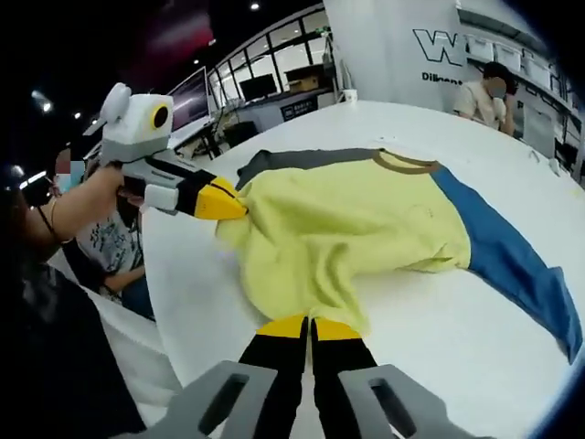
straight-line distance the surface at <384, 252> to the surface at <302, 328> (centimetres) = 11.1
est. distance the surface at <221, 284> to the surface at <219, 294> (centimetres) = 1.5
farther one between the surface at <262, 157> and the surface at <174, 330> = surface at <262, 157>
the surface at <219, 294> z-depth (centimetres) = 21.1
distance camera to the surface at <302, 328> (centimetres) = 9.4
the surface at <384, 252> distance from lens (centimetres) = 16.8
